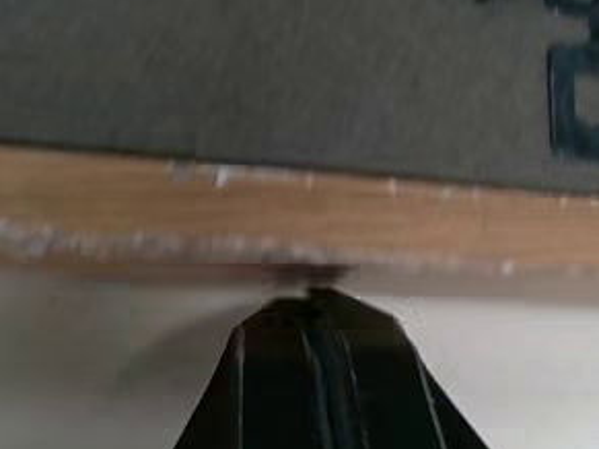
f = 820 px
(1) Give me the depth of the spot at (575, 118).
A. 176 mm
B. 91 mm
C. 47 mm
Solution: B. 91 mm
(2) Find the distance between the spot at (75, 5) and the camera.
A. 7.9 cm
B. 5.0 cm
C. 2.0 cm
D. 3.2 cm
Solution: A. 7.9 cm
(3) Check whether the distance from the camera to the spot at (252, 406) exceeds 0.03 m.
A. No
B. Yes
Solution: B. Yes
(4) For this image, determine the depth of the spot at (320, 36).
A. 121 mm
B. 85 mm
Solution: B. 85 mm
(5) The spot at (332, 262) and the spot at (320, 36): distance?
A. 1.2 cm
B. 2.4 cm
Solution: B. 2.4 cm
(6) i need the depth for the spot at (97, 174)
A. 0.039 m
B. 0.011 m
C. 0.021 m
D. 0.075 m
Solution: D. 0.075 m
